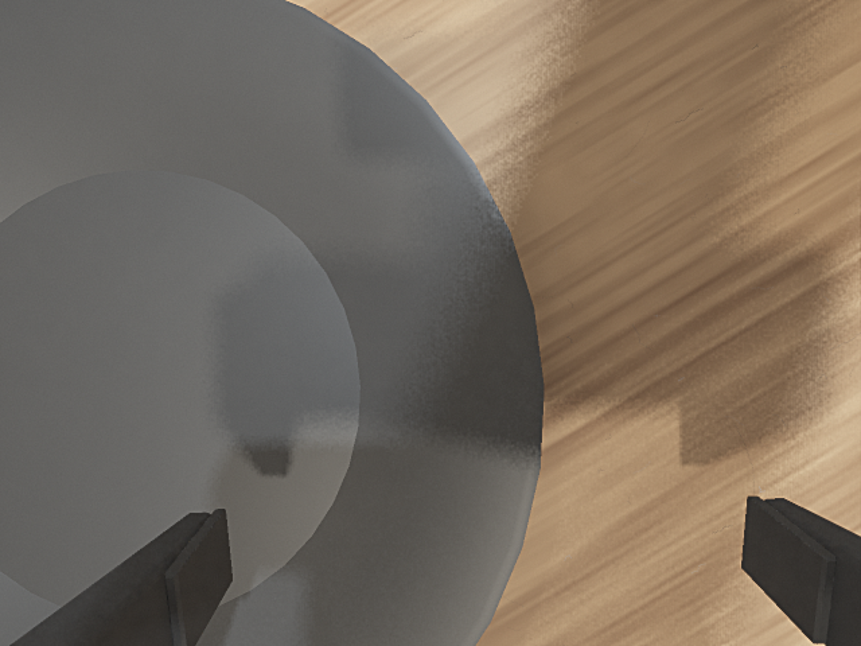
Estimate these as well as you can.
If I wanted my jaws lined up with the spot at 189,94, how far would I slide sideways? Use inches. Close to 2.9 in to the left.
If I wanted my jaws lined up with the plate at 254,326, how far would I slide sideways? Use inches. Close to 2.3 in to the left.
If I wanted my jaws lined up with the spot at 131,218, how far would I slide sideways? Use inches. Close to 3.6 in to the left.
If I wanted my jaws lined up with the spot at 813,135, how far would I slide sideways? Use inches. Close to 3.6 in to the right.
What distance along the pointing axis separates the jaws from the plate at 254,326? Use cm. It's 4.0 cm.
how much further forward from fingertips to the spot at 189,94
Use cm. The spot at 189,94 is 4.4 cm ahead.
